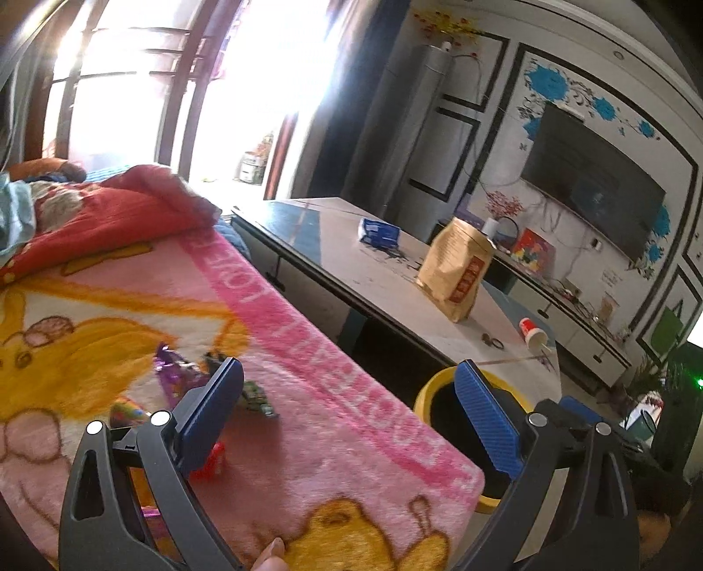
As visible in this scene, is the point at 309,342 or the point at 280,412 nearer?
the point at 280,412

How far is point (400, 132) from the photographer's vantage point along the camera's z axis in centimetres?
184.9

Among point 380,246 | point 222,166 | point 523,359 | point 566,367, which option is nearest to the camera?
point 523,359

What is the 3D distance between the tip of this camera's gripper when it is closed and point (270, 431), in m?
0.130

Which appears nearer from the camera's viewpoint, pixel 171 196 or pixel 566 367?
pixel 171 196

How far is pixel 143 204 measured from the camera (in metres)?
0.338

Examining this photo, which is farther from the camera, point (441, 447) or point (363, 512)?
point (441, 447)

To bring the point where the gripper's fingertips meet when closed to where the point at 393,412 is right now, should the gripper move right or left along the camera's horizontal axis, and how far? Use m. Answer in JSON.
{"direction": "right", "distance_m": 0.046}

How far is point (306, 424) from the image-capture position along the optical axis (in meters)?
0.218

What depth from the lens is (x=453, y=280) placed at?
2.302ft

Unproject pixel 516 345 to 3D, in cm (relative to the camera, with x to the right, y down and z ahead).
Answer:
(53.7, 18.2, 74.2)

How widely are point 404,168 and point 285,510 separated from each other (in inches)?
87.26

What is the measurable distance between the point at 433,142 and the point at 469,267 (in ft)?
6.276

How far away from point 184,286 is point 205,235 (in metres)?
0.150

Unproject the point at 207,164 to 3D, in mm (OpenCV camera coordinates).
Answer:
(-1398, -1214, 2169)

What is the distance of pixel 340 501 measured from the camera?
16.4 centimetres

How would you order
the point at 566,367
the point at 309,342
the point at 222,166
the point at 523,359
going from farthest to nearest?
the point at 222,166, the point at 566,367, the point at 523,359, the point at 309,342

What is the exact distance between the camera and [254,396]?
0.207 meters

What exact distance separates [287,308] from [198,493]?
0.246 m

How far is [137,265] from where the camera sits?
0.292m

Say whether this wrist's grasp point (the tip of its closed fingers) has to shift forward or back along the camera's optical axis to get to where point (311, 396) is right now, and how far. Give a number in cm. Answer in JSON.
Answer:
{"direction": "forward", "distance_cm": 11.6}

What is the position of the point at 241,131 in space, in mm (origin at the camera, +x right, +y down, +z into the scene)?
(-1015, -1467, 2073)

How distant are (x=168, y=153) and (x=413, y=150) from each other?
175.4 cm

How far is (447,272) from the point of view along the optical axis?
2.339ft

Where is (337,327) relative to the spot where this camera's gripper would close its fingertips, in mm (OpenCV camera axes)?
(-38, 78, 643)

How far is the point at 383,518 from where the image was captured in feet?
0.517

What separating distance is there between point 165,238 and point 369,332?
0.523m
